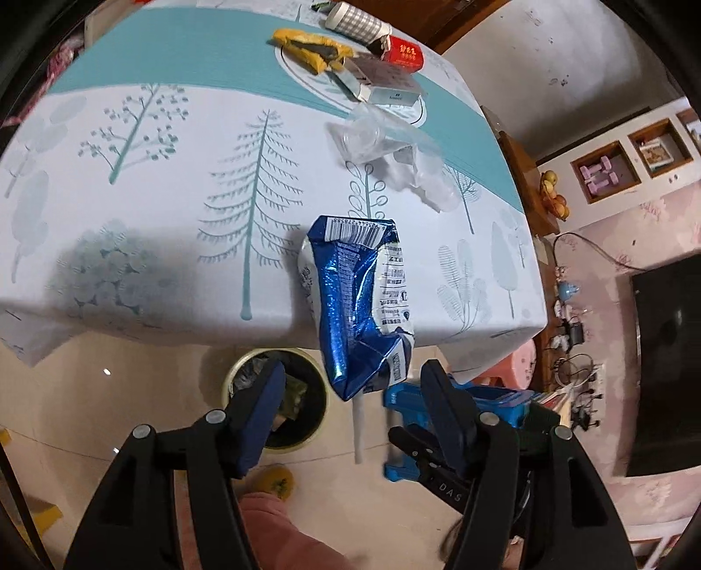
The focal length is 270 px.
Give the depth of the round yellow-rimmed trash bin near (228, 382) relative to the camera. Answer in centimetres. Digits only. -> 48.3
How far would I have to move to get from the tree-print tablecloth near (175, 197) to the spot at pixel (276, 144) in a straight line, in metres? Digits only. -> 0.082
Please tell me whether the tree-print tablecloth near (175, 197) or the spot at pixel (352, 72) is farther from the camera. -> spot at pixel (352, 72)
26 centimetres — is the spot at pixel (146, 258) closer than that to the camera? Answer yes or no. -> yes
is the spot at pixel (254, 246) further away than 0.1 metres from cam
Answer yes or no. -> yes
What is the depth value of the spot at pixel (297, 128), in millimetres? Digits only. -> 180
